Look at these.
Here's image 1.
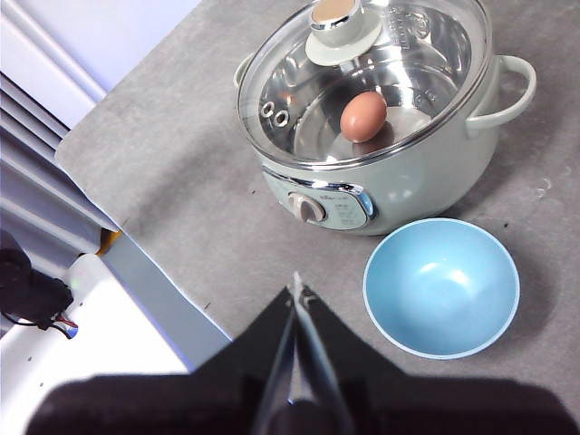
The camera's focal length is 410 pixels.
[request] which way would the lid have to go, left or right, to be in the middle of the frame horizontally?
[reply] left
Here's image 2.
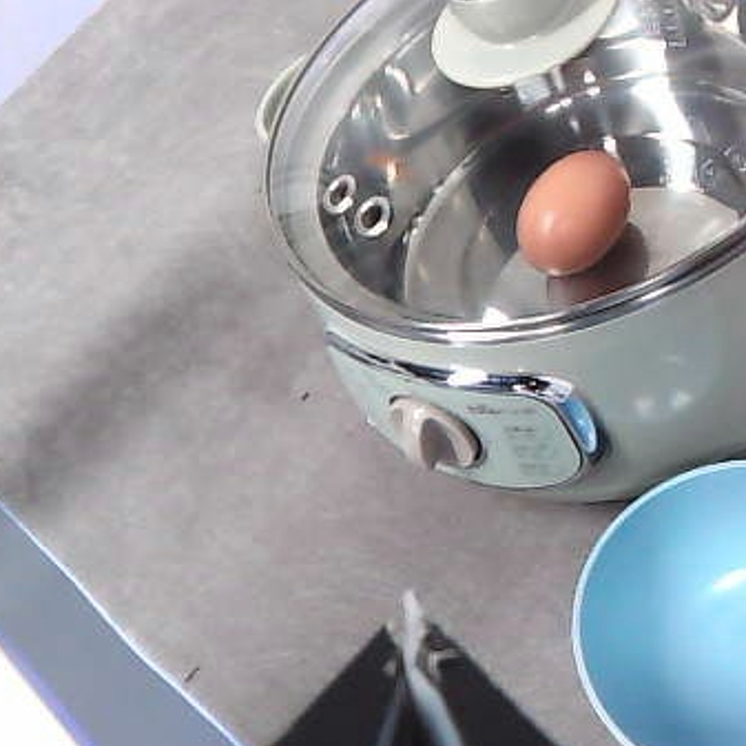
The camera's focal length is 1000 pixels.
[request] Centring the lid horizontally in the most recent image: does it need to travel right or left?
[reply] left
